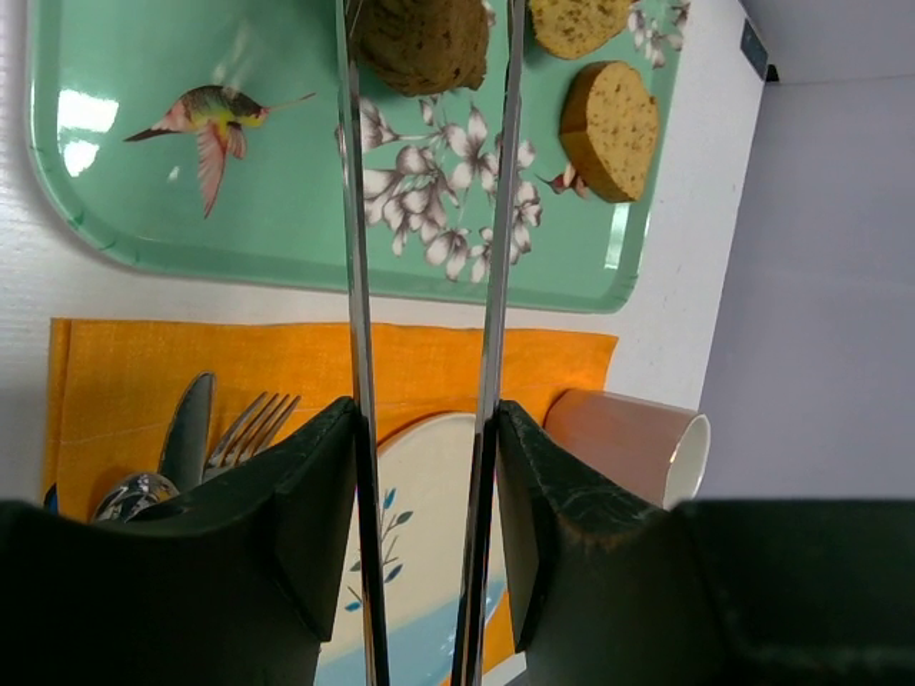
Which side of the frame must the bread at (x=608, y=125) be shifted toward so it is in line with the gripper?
left
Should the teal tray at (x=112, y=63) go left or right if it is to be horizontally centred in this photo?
right
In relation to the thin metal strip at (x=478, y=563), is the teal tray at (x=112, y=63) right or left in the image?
left
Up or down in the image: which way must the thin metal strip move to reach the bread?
up
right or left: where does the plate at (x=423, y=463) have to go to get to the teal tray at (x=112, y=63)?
left
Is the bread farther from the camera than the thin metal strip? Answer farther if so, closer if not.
farther
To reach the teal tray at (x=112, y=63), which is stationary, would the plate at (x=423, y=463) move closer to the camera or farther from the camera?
closer
